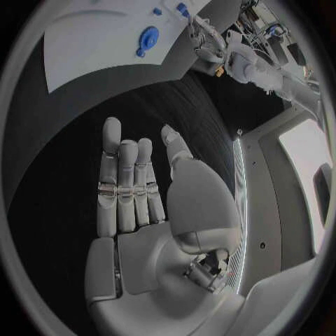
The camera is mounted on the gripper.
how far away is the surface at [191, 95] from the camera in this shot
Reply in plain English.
That's 51.0 in.
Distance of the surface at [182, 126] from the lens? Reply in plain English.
38.6 in or so.
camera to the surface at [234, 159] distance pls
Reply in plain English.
80.4 in, roughly.
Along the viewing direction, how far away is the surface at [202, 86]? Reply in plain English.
Depth: 72.6 in.
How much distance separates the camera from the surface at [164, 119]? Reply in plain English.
Estimated at 32.7 in.
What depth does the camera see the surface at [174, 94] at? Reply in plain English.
I'd estimate 40.5 in.
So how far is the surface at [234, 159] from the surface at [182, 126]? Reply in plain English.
It comes to 75.3 in.
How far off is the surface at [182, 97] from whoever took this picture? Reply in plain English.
It's about 44.5 in away.
